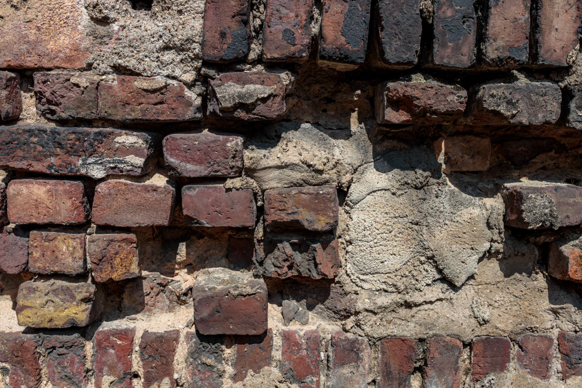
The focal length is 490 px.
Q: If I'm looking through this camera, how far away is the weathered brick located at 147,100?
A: 63.1 cm
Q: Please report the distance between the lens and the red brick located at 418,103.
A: 63.3 cm
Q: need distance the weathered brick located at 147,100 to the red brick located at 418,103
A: 34.8 cm
